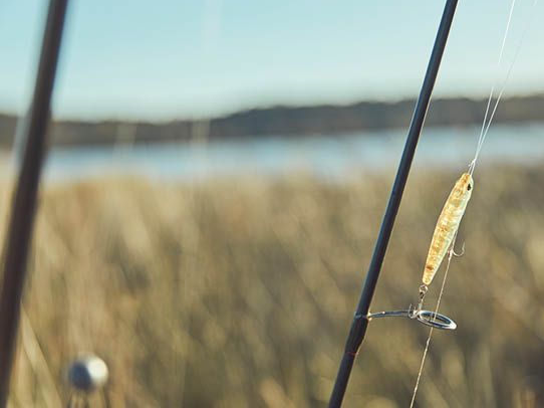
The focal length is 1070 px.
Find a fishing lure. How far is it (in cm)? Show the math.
Location: (448, 226)
Endpoints: (425, 286), (469, 173)
Apparent span = sqrt((469 - 425)^2 + (286 - 173)^2) = 121 px
Real span: about 8.5 cm
Distance = focal length * real span / apparent span = 1070 * 8.5 / 121 = 75.2 cm
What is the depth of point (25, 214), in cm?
82.5
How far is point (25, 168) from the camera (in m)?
0.821
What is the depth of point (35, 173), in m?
0.816
